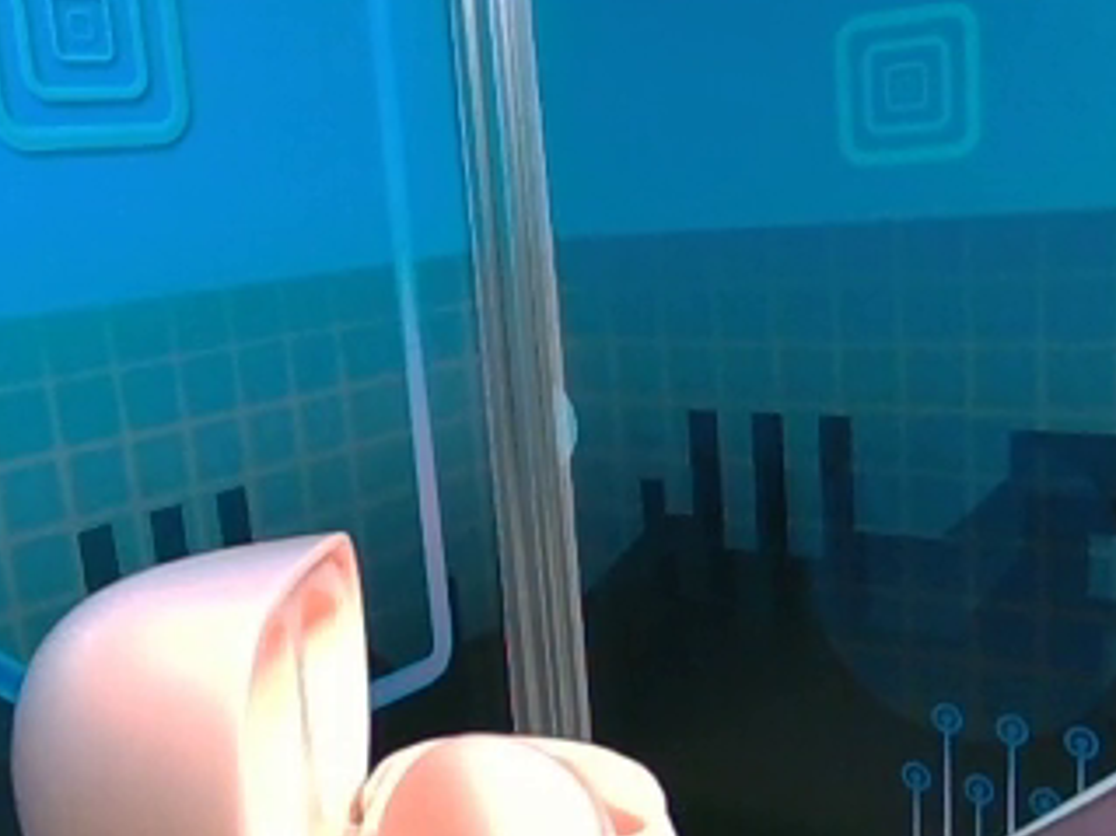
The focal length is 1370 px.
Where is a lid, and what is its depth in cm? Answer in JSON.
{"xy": [197, 708], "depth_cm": 6.9}
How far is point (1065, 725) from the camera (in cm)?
71.8
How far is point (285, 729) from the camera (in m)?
0.074
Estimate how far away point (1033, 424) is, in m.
0.693
